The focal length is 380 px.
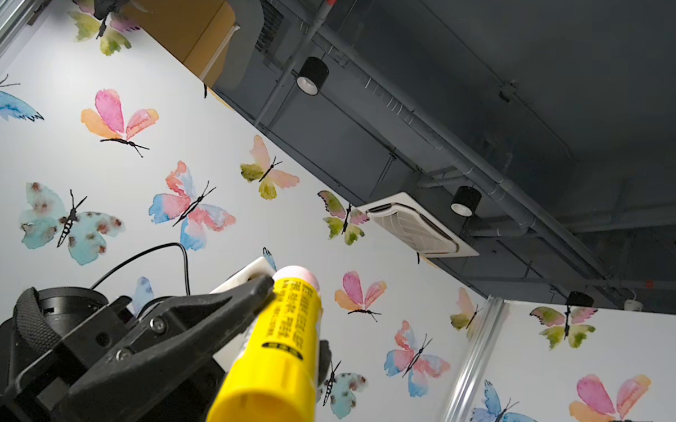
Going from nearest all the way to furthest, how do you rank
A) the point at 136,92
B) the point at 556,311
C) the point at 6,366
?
the point at 6,366 < the point at 136,92 < the point at 556,311

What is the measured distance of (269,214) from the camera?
0.740m

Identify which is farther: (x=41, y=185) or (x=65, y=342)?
(x=41, y=185)

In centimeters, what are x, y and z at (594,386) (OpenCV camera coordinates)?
(41.8, 27.5, 66.2)

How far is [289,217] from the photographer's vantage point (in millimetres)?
758

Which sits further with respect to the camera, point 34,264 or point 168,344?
point 34,264

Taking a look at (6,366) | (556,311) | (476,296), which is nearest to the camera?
(6,366)

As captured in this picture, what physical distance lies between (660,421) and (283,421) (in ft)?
2.350

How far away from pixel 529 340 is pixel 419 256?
0.862ft

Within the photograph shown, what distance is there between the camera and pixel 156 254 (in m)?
0.630

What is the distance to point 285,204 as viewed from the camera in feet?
2.489

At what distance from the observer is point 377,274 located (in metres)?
0.826

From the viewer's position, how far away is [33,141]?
1.794 feet

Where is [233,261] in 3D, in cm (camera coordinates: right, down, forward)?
(-20.2, 9.0, 69.4)

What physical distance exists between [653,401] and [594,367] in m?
0.093

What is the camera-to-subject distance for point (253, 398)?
7.7 centimetres

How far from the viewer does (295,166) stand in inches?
30.65

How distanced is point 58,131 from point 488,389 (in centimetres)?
92.3

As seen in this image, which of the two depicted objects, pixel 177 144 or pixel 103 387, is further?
pixel 177 144

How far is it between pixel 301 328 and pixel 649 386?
2.351 ft

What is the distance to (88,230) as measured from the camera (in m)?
0.578

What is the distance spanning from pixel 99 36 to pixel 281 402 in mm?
723

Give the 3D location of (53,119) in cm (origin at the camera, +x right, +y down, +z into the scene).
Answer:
(-45.6, -13.8, 56.4)
